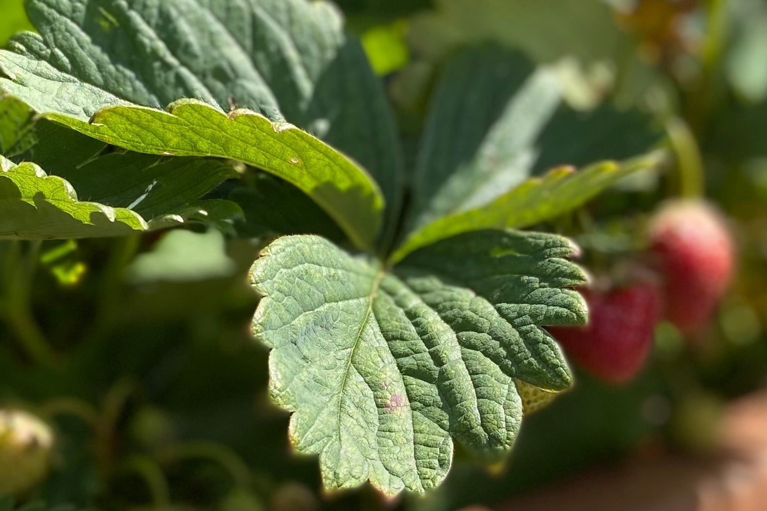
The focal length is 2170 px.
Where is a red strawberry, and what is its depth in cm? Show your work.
Pixel: (692, 259)
Endpoints: (686, 201), (698, 325)
Apparent size = √((698 − 686)² + (325 − 201)²) = 125 px
Real size ≈ 1.9 cm
Distance from the camera = focal length × real size / apparent size = 2170 × 1.9 / 125 = 33.0 cm
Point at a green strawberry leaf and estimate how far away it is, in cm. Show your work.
Pixel: (208, 64)
Endpoints: (32, 16), (393, 121)
Apparent size = √((393 − 32)² + (121 − 16)²) = 376 px
Real size ≈ 4.7 cm
Distance from the camera = focal length × real size / apparent size = 2170 × 4.7 / 376 = 27.1 cm
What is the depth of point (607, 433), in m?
0.36
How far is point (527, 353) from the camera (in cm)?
26.1
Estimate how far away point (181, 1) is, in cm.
27.4
